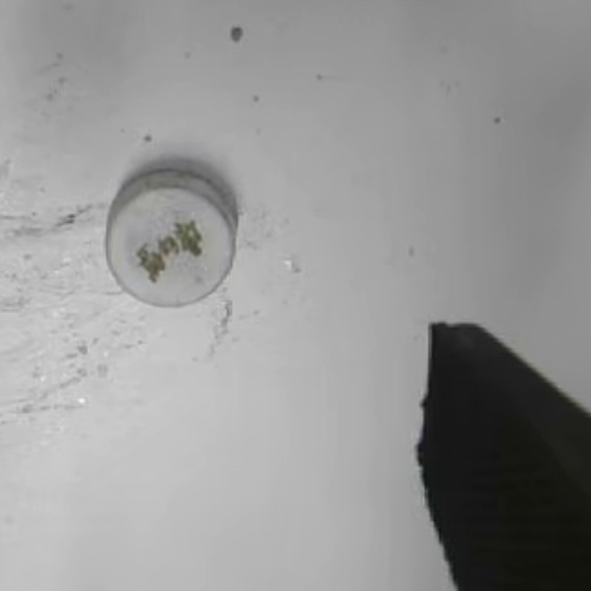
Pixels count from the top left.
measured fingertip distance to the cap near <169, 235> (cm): 7.9
